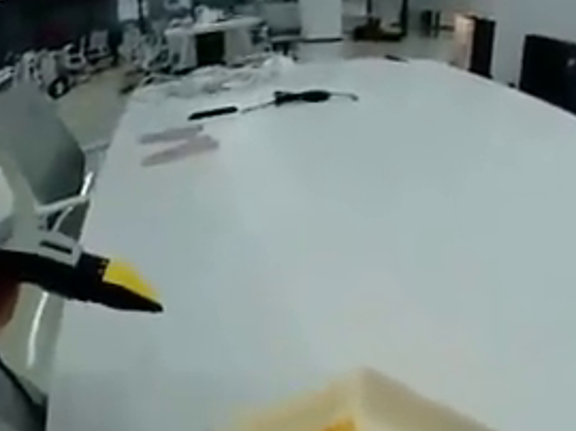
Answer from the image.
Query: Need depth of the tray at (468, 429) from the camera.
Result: The tray at (468, 429) sits about 25.5 centimeters away.
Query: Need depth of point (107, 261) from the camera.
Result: Point (107, 261) sits about 30.0 centimeters away.
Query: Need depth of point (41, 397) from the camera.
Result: Point (41, 397) sits about 34.7 centimeters away.
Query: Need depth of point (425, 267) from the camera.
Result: Point (425, 267) sits about 46.5 centimeters away.
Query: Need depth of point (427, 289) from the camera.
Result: Point (427, 289) sits about 43.3 centimeters away.
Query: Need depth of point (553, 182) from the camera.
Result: Point (553, 182) sits about 65.9 centimeters away.
